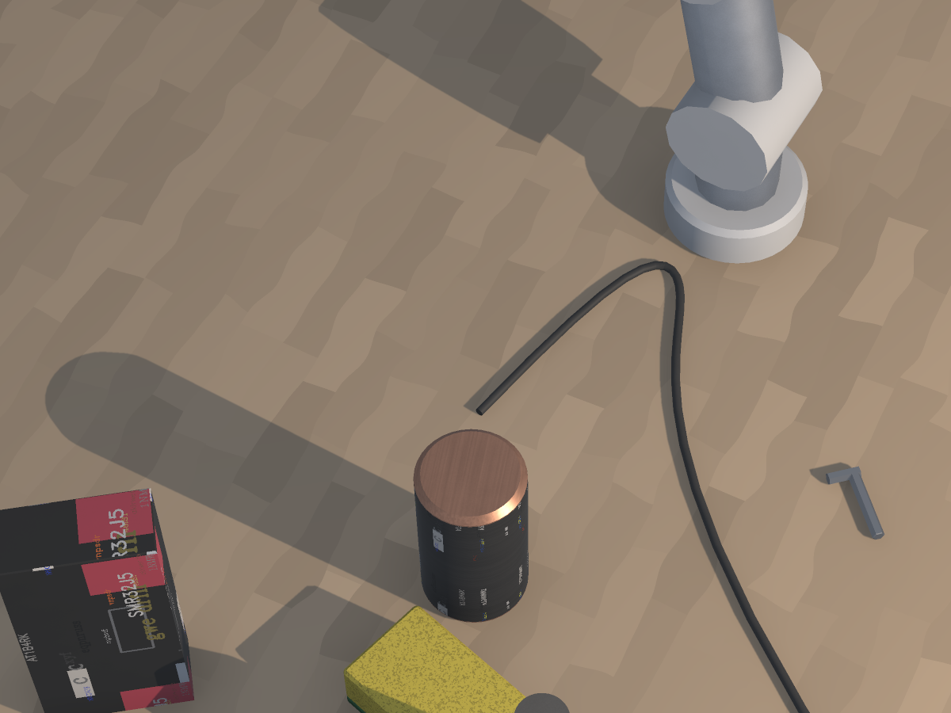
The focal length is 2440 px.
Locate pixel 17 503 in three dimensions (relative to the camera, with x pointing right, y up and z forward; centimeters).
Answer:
(-28.9, -9.3, 154.1)

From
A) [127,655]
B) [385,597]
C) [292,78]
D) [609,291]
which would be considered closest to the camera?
[127,655]

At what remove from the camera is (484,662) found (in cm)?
142.9

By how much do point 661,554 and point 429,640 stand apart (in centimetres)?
16.6

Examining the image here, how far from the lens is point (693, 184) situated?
1632mm

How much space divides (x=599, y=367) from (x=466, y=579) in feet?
0.71

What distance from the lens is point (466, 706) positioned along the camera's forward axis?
1.41 m

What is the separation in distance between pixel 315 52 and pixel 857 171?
396mm

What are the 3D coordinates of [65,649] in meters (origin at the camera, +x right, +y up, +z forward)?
(-0.233, -0.166, 1.384)

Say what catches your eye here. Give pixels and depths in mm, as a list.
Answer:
- can (472,524): 1387 mm

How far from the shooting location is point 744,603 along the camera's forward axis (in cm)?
148.3

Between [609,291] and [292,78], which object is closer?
[609,291]

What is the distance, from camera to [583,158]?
1692mm

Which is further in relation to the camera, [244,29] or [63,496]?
[244,29]

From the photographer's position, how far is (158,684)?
143.5cm

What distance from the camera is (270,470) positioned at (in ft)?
5.09

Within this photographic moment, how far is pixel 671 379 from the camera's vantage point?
1580 mm

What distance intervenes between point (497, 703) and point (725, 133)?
0.39 meters
